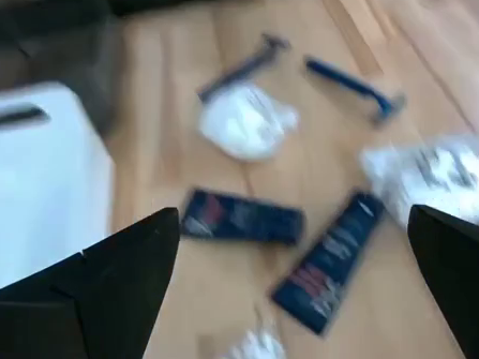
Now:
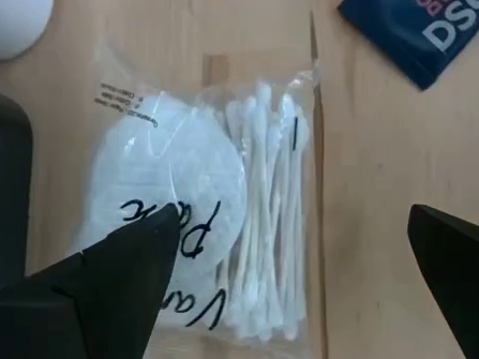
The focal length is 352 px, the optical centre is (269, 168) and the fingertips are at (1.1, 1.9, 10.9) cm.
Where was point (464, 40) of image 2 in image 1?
[334, 307]
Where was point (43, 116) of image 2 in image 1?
out of view
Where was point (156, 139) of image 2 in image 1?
out of view
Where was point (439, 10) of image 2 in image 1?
[316, 292]
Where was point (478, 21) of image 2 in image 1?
[336, 297]
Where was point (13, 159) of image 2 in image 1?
out of view
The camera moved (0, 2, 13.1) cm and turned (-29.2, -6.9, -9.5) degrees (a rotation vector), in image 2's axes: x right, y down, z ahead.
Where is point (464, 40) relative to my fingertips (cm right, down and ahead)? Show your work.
Same point in image 1: (334, 307)
Lens distortion: small
With the camera's turn undone = (334, 307) rotated by (29.2, 6.9, 9.5) degrees = (365, 134)
Shift in x = 365 - 464 = -99 px
Pixels from centre = 365 - 269 = 96 px
Depth = (focal length × move right - pixels from centre × move ahead) / shift = (352 × 0 - 96 × 13.1) / (-99) = (0 - 1257.6) / (-99) = -1257.6 / (-99) = 12.7 cm
Right of the camera = (x - centre x) × depth / focal length = (464 - 269) × 12.7 / 352 = 7.0 cm
Down from the camera = (y - centre y) × depth / focal length = (40 - 168) × 12.7 / 352 = -4.6 cm
From the fingertips = (right, down, depth) - fingertips = (7.0, -4.6, 12.7) - (1.1, 1.9, 10.9) = (5.9, -6.5, 1.8) cm
Would the fingertips close on that exact spot? no
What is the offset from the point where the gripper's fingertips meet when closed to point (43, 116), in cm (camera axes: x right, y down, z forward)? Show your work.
Same point in image 1: out of view, so can't triangulate
Depth by eye ≈ 14.9 cm
Right of the camera = (x - centre x) × depth / focal length = (43 - 269) × 14.9 / 352 = -9.6 cm
Down from the camera = (y - centre y) × depth / focal length = (116 - 168) × 14.9 / 352 = -2.2 cm
From the fingertips = (right, down, depth) - fingertips = (-9.6, -2.2, 14.9) - (1.1, 1.9, 10.9) = (-10.7, -4.1, 4.0) cm
Would the fingertips close on that exact spot? no
